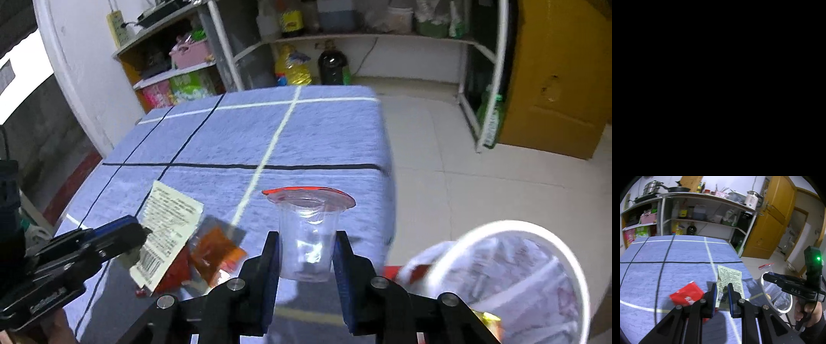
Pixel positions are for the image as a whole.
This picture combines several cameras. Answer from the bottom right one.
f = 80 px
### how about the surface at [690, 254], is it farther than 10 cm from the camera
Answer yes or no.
yes

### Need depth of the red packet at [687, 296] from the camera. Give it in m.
0.16 m

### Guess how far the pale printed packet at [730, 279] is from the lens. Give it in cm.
14 cm

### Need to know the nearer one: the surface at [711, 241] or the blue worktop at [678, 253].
the blue worktop at [678, 253]

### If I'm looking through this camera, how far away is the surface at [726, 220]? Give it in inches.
38 in

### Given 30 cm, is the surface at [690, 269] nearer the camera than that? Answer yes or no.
yes

